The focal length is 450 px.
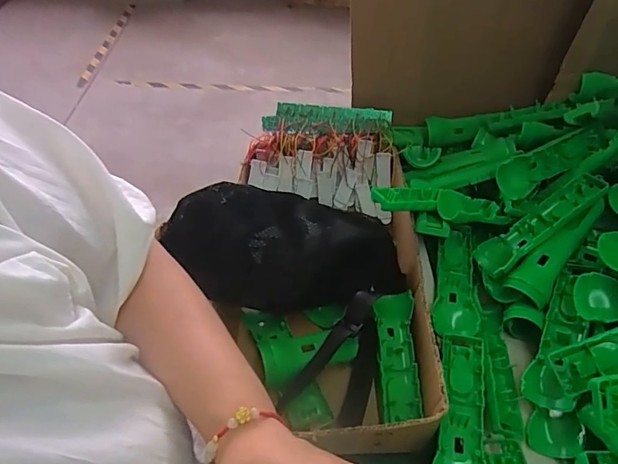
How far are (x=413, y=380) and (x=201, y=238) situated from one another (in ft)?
0.856

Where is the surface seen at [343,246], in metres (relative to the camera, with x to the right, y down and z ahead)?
(0.039, 0.017, 0.499)

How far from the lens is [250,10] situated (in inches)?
79.36

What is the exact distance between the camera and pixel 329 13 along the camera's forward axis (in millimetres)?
2064

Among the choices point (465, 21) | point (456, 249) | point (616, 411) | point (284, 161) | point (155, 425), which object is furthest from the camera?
point (465, 21)

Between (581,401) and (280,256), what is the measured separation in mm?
314

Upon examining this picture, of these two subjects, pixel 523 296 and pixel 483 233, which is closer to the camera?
pixel 523 296

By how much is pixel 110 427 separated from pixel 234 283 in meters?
0.233

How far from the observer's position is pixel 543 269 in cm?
47.1

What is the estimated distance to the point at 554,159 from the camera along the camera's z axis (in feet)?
1.682

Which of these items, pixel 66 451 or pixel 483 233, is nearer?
pixel 66 451

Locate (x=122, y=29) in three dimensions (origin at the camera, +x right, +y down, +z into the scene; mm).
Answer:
(-685, -752, 1759)

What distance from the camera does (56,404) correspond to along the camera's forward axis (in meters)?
0.217

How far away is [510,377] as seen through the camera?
0.455 m

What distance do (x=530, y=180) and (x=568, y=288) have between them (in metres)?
0.132

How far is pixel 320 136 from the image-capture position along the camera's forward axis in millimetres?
631

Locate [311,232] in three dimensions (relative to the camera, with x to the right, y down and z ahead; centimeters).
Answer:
(0.4, 0.0, 49.6)

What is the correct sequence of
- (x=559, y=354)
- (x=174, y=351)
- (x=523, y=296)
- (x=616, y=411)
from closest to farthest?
(x=174, y=351), (x=616, y=411), (x=559, y=354), (x=523, y=296)

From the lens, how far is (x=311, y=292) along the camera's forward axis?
0.475 metres

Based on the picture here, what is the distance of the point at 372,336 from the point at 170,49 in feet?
5.388

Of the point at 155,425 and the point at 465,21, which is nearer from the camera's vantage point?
the point at 155,425

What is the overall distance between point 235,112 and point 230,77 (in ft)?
0.441

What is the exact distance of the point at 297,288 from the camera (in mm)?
473
